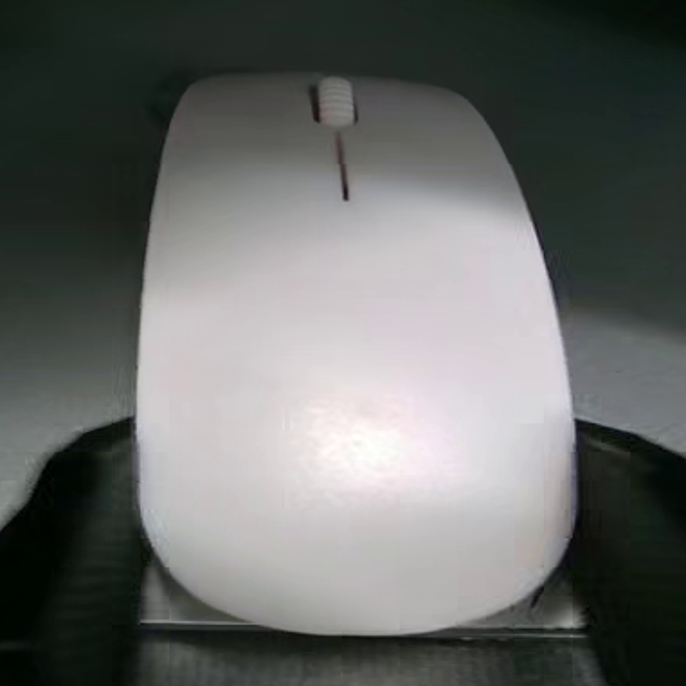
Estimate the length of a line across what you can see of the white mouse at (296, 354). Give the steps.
Physical size ≈ 4.7 cm
Edge pixels: (139, 354), (562, 354)
Apparent size = 562 − 139 = 423 px
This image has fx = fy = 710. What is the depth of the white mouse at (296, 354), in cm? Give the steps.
Depth = focal length × physical size / apparent size = 710 × 4.7 / 423 = 7.9 cm
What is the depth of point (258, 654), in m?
0.084
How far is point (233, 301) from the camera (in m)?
0.078
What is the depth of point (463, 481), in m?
0.071
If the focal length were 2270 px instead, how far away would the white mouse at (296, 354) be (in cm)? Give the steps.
Depth = focal length × physical size / apparent size = 2270 × 4.7 / 423 = 25.2 cm
